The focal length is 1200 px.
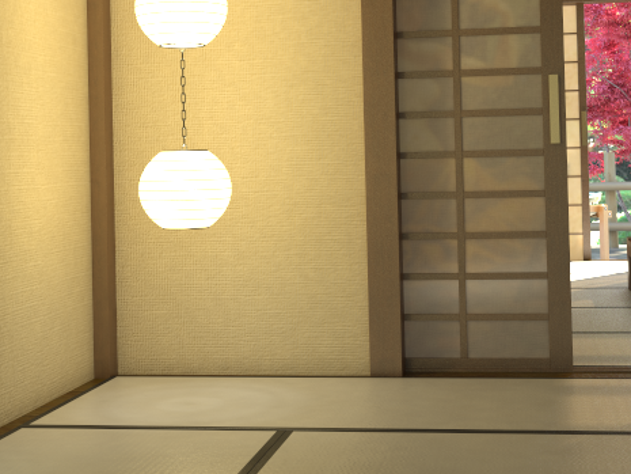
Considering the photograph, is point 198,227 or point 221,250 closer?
point 198,227

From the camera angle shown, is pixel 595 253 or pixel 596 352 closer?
pixel 596 352

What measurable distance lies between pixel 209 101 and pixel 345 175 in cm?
70

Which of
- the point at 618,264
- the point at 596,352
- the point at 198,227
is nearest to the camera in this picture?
the point at 198,227

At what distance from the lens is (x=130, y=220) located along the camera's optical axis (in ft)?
18.0

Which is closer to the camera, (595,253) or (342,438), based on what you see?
(342,438)

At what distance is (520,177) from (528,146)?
142mm

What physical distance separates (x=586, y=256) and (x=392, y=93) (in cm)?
572

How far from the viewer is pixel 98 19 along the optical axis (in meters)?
5.35

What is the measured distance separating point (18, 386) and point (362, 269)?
1541 mm

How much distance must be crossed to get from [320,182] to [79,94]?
1129 millimetres

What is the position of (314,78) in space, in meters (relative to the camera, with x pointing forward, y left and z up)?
(5.29, 0.01, 0.70)

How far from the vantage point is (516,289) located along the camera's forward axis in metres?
5.33

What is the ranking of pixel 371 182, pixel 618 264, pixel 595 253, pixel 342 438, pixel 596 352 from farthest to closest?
pixel 595 253 → pixel 618 264 → pixel 596 352 → pixel 371 182 → pixel 342 438

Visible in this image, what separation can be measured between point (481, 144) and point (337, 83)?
69 centimetres

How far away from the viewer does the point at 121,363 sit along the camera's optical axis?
5.54 m

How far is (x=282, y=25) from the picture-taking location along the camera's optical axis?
5302 mm

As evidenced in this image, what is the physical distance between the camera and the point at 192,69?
5.39 meters

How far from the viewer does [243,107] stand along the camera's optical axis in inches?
211

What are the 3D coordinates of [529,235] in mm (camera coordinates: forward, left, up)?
(5296, -944, 7)

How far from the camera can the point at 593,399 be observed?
465 cm

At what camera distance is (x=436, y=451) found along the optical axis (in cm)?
393

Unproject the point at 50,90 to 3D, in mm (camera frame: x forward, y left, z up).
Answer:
(4966, 1093, 607)
